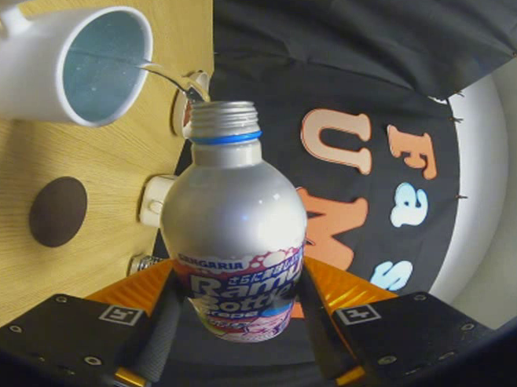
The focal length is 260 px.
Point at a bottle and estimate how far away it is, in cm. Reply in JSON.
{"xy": [236, 213], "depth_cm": 9.2}
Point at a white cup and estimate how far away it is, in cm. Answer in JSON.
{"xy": [29, 78], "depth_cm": 8.8}
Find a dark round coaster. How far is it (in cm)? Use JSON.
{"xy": [57, 213], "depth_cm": 22.7}
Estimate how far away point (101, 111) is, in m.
0.137
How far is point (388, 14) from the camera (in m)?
0.563
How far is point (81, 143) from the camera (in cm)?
24.8
